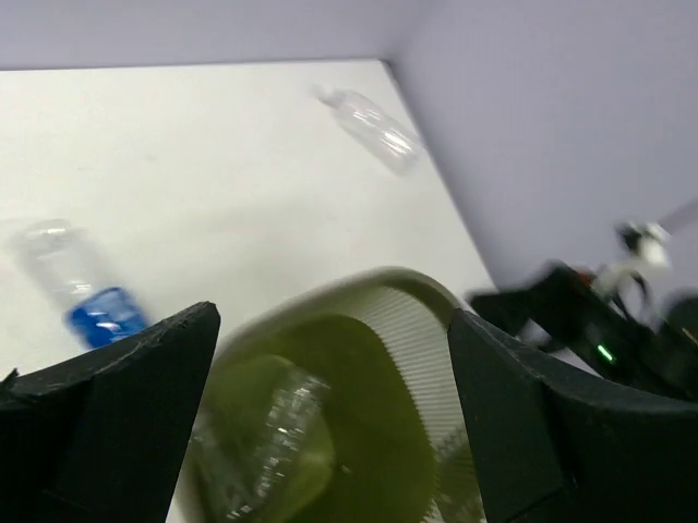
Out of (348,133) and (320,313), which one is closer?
(320,313)

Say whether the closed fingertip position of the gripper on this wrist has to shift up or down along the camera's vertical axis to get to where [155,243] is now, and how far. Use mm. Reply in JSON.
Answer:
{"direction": "up", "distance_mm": 45}

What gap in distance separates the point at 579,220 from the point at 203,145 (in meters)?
0.623

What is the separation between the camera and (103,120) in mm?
560

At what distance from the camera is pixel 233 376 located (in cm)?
52.2

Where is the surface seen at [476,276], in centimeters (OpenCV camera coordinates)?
(24.6, 2.1, 83.1)

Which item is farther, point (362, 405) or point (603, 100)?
point (603, 100)

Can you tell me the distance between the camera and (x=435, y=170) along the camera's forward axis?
86.7 cm

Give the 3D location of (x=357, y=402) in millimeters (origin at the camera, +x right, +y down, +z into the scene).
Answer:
(9, 160, 499)

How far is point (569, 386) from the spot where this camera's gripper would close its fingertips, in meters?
0.084

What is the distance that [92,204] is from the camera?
1.716 feet

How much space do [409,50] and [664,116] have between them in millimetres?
478

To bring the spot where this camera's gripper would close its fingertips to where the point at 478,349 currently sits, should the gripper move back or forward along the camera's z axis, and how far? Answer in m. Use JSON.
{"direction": "back", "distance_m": 0.032}

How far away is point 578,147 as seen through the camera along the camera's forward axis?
0.690m

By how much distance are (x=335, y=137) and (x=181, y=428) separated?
0.693m

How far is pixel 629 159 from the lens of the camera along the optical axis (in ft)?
2.104

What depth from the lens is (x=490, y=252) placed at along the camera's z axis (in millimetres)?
879

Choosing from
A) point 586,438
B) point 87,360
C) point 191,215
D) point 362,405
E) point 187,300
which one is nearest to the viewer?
point 586,438

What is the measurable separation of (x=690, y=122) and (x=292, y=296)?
0.597 m

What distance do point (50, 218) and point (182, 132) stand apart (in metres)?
0.211

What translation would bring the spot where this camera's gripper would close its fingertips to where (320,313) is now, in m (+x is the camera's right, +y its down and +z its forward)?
(-0.016, 0.020, 0.177)

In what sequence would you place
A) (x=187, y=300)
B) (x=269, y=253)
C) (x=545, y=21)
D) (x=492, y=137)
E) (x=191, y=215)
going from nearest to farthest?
(x=187, y=300) < (x=191, y=215) < (x=269, y=253) < (x=545, y=21) < (x=492, y=137)

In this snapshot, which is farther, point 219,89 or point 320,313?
point 219,89

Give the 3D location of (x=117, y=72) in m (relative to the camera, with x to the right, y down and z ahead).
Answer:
(-0.323, -0.269, 0.590)

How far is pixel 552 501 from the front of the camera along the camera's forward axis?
0.076 m

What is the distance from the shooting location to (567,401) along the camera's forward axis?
0.232ft

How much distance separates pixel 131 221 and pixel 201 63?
0.961ft
